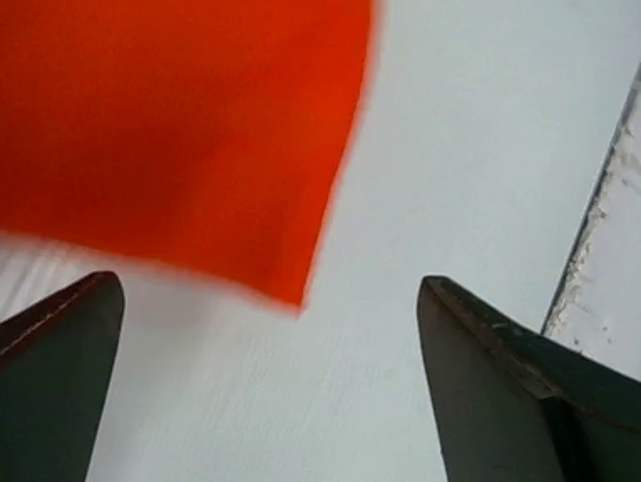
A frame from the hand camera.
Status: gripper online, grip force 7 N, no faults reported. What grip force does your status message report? 7 N
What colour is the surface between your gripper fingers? White or pale grey
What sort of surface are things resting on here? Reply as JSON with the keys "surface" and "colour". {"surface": "smooth flat surface, like a tabletop", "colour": "white or pale grey"}
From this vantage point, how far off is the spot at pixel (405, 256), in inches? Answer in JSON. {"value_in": 12.4}
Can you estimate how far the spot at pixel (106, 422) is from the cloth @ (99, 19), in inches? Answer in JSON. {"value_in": 5.4}
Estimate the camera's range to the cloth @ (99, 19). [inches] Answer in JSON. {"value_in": 6.8}
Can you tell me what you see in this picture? I see a bright orange-red piece of cloth on a pale, flat surface, with my two dark gripper fingers at the bottom left and bottom right.
